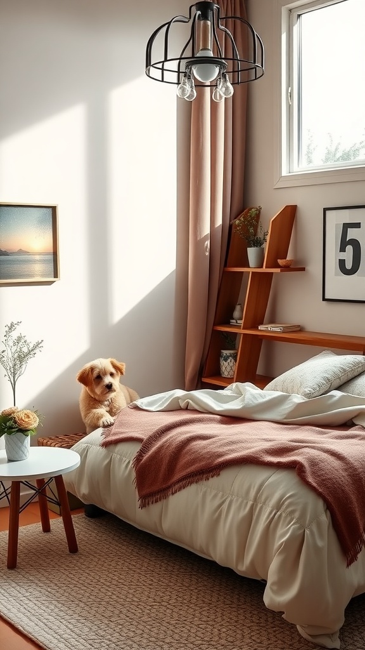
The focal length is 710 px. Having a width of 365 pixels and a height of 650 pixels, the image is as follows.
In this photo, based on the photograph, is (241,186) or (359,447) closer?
(359,447)

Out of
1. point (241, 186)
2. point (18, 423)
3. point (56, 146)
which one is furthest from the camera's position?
point (241, 186)

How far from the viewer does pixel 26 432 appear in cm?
299

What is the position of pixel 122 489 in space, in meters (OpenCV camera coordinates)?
(-0.26, 0.70, 3.05)

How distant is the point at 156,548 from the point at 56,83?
7.92 ft

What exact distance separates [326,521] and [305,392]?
3.46 ft

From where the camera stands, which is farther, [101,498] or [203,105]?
[203,105]

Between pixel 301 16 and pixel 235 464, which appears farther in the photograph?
pixel 301 16

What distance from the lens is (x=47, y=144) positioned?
12.4 ft

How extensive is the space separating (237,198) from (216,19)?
7.23ft

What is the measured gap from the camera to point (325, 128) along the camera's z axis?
4.18 metres

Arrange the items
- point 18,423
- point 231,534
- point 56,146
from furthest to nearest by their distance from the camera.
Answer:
point 56,146, point 18,423, point 231,534

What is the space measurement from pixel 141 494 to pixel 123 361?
4.65ft

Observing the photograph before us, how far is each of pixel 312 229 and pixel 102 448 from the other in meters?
1.85

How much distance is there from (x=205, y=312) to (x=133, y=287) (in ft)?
1.62

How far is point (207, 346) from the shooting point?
4.52 m

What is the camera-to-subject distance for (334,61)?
4113mm

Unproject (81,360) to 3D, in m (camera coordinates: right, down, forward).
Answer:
(-0.57, 0.20, 4.02)

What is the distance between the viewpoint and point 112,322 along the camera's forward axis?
4148mm

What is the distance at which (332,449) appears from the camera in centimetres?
253

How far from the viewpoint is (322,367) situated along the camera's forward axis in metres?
3.40

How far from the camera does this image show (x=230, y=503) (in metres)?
2.52

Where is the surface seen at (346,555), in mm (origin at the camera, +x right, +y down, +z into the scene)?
(519, 729, 2262)
